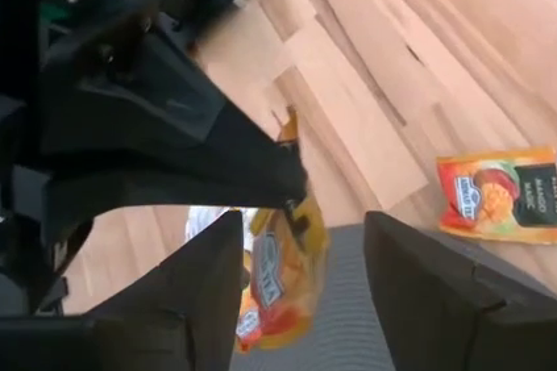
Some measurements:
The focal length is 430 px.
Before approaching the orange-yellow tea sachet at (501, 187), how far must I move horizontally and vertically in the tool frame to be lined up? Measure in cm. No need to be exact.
right: 15 cm, then down: 7 cm
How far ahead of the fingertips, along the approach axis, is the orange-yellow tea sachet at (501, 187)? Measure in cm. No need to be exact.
approximately 17 cm
